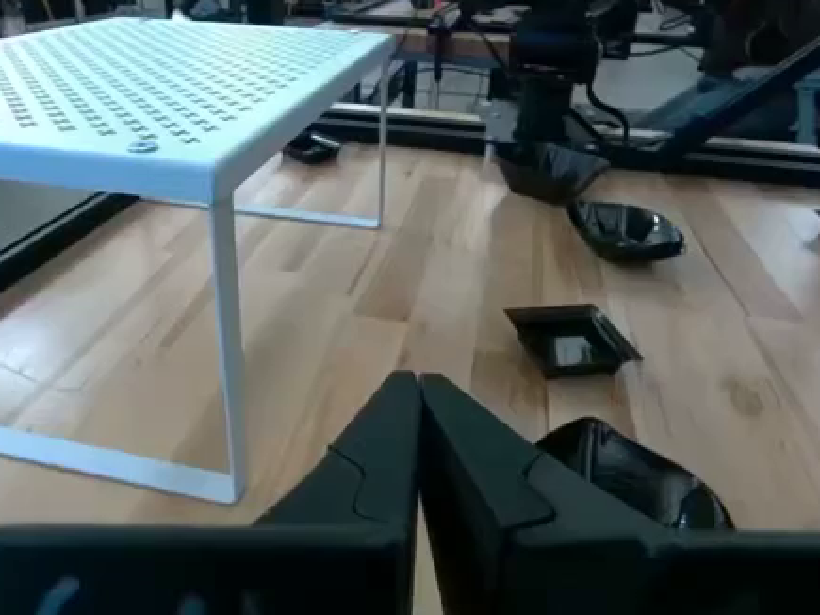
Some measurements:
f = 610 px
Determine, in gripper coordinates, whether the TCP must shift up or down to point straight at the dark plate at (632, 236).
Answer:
Down
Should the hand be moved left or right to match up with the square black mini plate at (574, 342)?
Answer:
Right
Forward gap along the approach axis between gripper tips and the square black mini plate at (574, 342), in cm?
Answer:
23.8 centimetres
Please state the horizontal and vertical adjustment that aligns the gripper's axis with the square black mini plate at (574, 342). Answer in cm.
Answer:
Right by 11.1 centimetres, down by 9.3 centimetres
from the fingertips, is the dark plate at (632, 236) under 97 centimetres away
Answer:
Yes
